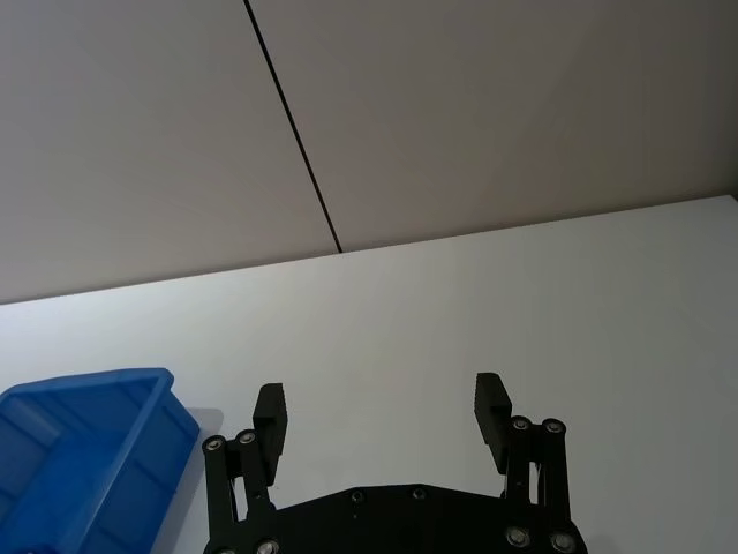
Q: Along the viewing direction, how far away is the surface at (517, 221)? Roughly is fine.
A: about 21 inches
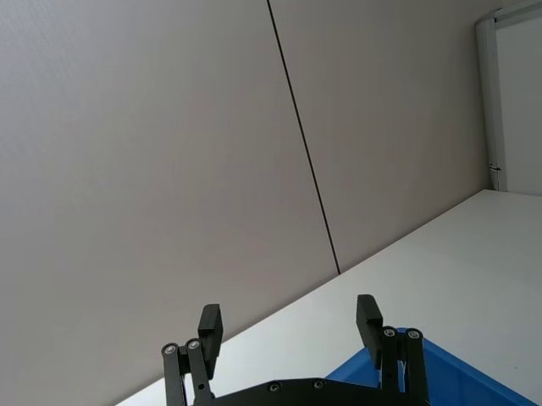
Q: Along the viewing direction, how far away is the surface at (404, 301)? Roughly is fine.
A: about 20 inches
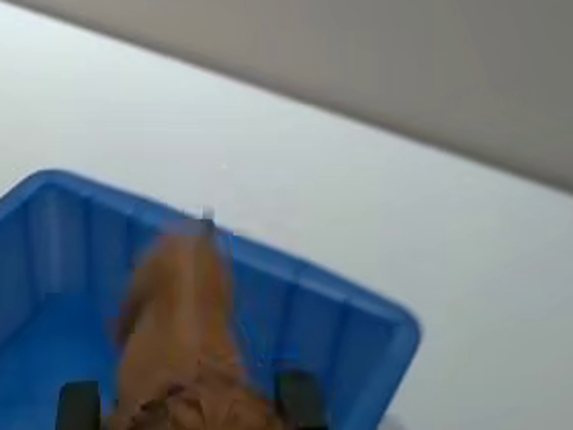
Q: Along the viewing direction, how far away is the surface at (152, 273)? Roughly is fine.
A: about 7 inches
